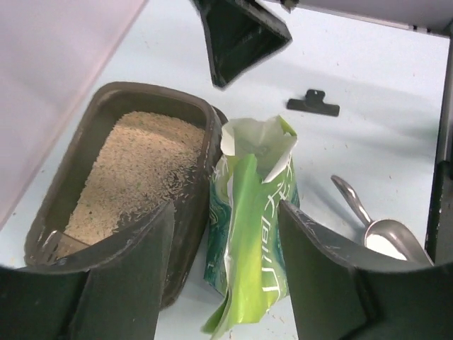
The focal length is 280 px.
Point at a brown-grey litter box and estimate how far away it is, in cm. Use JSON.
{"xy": [115, 99], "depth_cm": 50.0}
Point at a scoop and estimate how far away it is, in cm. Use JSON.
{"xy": [392, 230], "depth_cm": 44.0}
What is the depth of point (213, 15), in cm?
18.9
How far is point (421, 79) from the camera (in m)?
0.56
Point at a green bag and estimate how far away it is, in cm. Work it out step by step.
Location: (257, 273)
Endpoints: (246, 322), (259, 121)
Apparent span = sqrt((259 - 246)^2 + (322 - 121)^2) = 201 px
Real span: about 18.2 cm
Depth = focal length * real span / apparent span = 280 * 18.2 / 201 = 25.4 cm
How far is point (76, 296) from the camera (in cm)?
6.1
